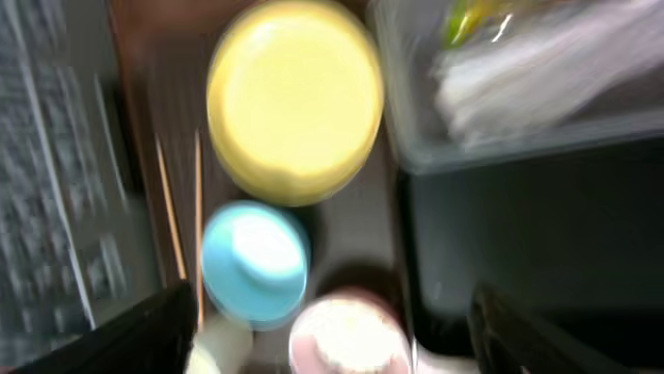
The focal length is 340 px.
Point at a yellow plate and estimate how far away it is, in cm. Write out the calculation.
Position in the image: (296, 99)
Opposite edges: (206, 103), (383, 103)
Apparent span = 383 − 206 = 177 px
Actual span ≈ 19.0 cm
Depth = focal length × actual span / apparent span = 340 × 19.0 / 177 = 36.5 cm
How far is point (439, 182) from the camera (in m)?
0.324
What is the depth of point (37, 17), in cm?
35.0
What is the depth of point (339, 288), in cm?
36.8
